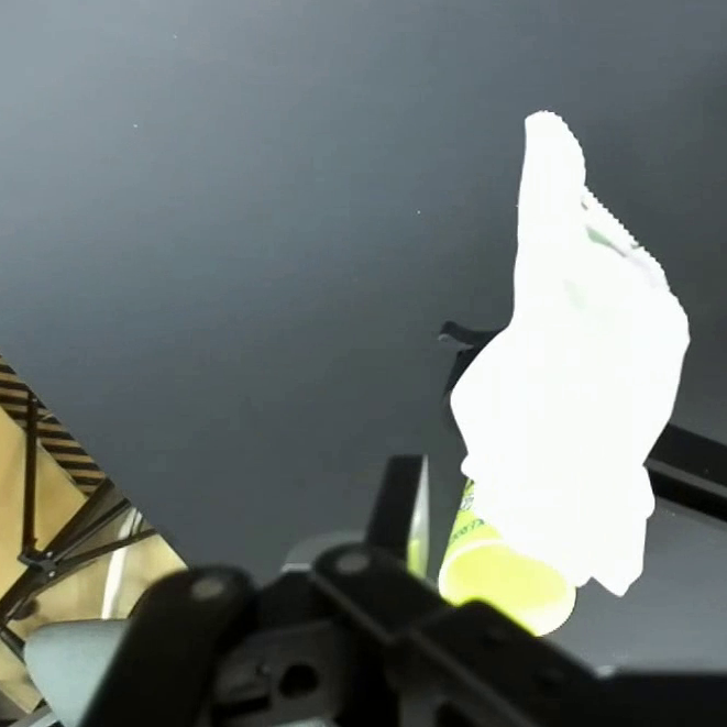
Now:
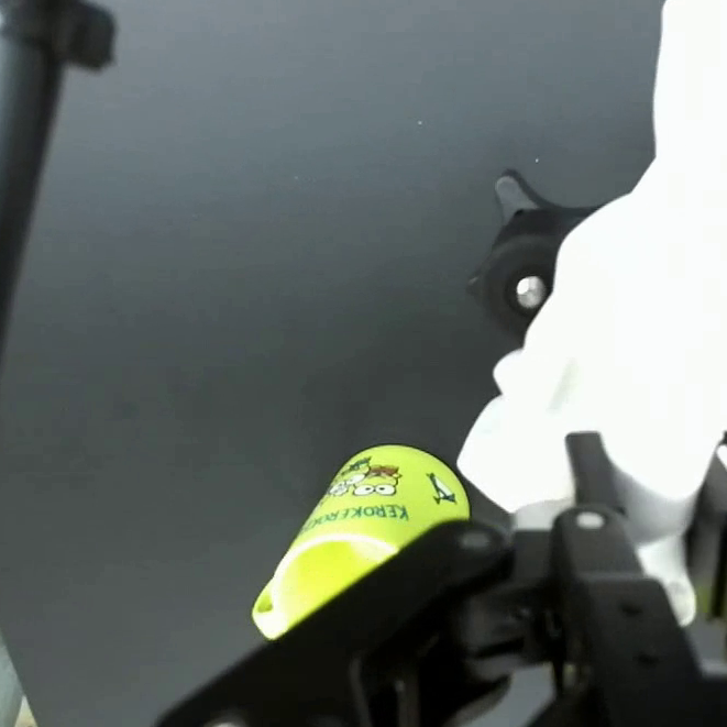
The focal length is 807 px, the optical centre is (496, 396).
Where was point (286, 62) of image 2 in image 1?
[306, 206]
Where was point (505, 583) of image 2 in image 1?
on the gripper
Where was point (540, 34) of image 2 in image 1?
[480, 112]
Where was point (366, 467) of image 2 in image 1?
hidden
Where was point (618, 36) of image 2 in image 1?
[541, 89]
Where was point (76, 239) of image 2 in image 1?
[217, 381]
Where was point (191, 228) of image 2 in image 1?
[290, 346]
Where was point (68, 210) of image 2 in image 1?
[204, 364]
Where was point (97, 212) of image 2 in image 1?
[223, 358]
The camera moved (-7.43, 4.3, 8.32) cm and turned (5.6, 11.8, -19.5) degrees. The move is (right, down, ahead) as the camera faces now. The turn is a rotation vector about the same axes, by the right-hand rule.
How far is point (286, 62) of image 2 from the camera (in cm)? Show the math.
Same point in image 1: (306, 206)
Lens distortion: small
Without the rotation = (306, 206) rotated by (-5.6, -11.8, 19.5) degrees = (195, 194)
Disparity in y = 194 − 62 = 132 px
Pixels from centre = 194 − 396 = -202 px
Depth = (focal length × move down − pixels from centre × move ahead) ÷ disparity = (807 × 4.3 − (-202) × 8.32) ÷ 132 = (3470.1 − (-1680.64)) ÷ 132 = 5150.74 ÷ 132 = 39.0 cm
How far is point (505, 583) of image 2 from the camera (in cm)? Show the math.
Same point in image 1: it moves with the camera, so can't triangulate
Depth by eye ≈ 11.9 cm
